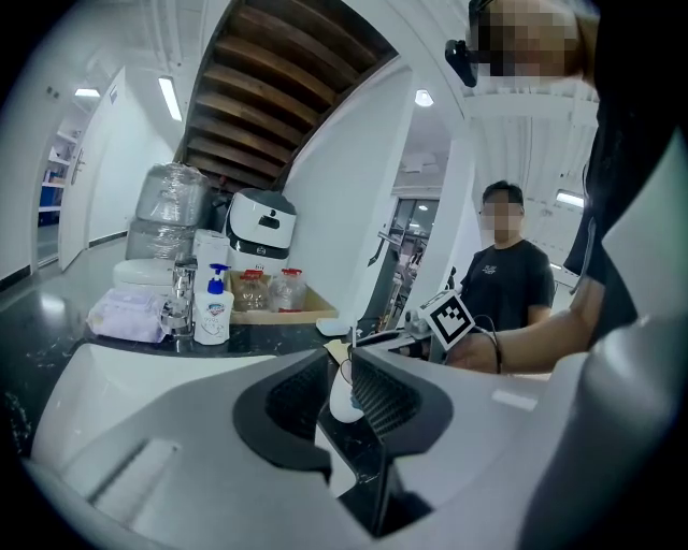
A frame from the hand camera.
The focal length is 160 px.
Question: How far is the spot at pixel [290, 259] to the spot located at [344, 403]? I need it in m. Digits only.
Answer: 1.47

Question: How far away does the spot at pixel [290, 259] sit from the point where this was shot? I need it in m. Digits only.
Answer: 1.54

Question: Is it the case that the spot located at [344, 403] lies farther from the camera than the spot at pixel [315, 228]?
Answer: no

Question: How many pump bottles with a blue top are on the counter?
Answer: There is one pump bottle with a blue top.

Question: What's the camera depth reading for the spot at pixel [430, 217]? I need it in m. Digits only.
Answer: 4.30

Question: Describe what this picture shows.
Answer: A fisheye view from a gripper shows a dark counter with a soap bottle, a pack of wipes or tissues and other items, with a wooden staircase overhead and two people with blurred faces on the right.

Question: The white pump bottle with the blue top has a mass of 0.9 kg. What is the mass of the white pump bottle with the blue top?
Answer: 0.9 kg

